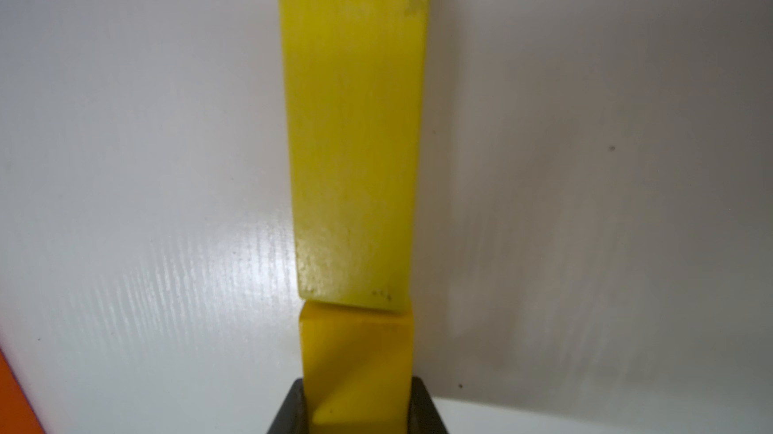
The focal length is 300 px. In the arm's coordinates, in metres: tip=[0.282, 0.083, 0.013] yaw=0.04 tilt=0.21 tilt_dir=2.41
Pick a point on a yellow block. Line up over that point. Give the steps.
Yellow block: at (354, 15)
Going straight down, the gripper lands at: (355, 398)
Gap right in the image ≈ 0.000 m
Gap up in the image ≈ 0.096 m
Image right, in the arm's axes = (cos(yaw), sin(yaw)) = (cos(0.04), sin(0.04)) = (0.999, 0.040)
Image up, in the arm's axes = (-sin(yaw), cos(yaw)) = (-0.040, 0.999)
Move = gap right × image right + gap up × image up = 0.000 × (0.999, 0.040) + 0.096 × (-0.040, 0.999) = (-0.004, 0.096) m
New position = tip + move = (0.282, 0.083) + (-0.004, 0.096) = (0.278, 0.179) m
Length of the move = √((-0.004)² + 0.096²) = 0.096 m
Lined up before the move (within 0.02 m)? 0.096 ≥ 0.02, so no
